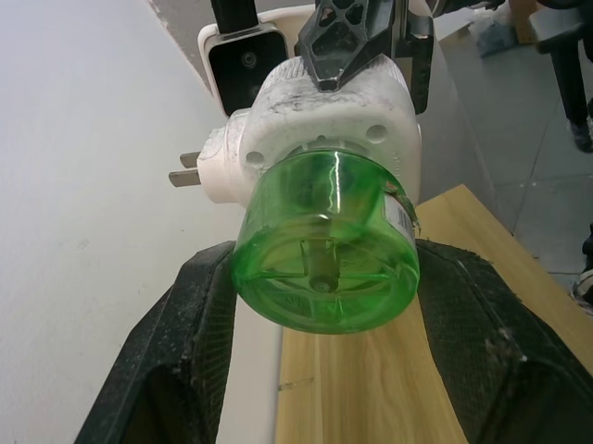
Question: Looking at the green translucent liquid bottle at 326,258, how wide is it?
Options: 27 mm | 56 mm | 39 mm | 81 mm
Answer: 39 mm

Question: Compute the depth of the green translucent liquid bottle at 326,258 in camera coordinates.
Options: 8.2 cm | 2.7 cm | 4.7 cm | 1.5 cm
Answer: 8.2 cm

